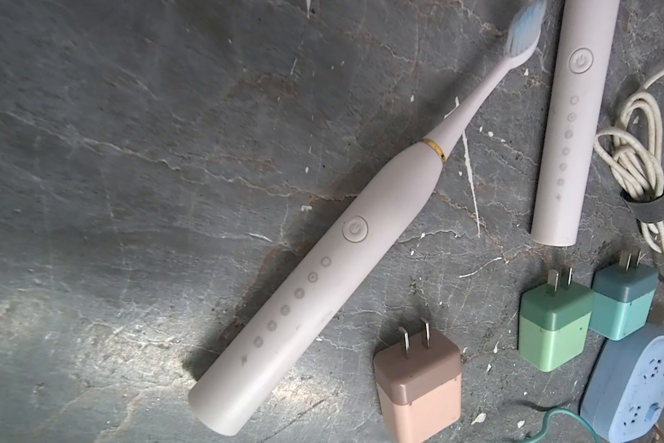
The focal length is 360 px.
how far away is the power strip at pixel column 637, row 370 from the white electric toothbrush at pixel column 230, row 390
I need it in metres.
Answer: 0.30 m
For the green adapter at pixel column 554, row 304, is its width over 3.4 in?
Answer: no
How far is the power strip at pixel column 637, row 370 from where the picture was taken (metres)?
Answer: 0.29 m
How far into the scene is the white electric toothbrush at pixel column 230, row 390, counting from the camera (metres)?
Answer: 0.14 m
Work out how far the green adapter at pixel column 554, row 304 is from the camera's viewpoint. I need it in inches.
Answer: 9 in
